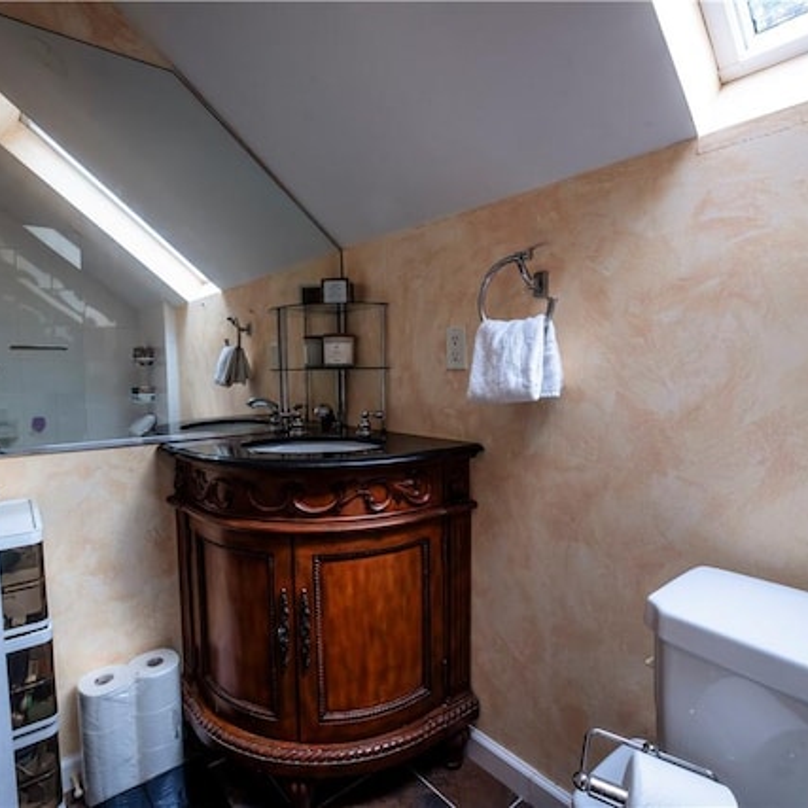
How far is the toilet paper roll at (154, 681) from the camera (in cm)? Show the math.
Edges: (155, 649), (155, 708)
Actual size ≈ 17.4 cm
Size in the image = 708 − 649 = 59 px
Focal length ≈ 500 px
Depth = focal length × actual size ÷ size in the image = 500 × 17.4 ÷ 59 = 147.5 cm
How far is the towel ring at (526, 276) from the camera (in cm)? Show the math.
Edges: (476, 299), (556, 299)
Actual size ≈ 19.8 cm
Size in the image = 556 − 476 = 80 px
Depth = focal length × actual size ÷ size in the image = 500 × 19.8 ÷ 80 = 123.8 cm
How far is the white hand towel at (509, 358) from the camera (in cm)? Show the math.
Edges: (470, 366), (563, 366)
Actual size ≈ 21.3 cm
Size in the image = 563 − 470 = 93 px
Depth = focal length × actual size ÷ size in the image = 500 × 21.3 ÷ 93 = 114.5 cm
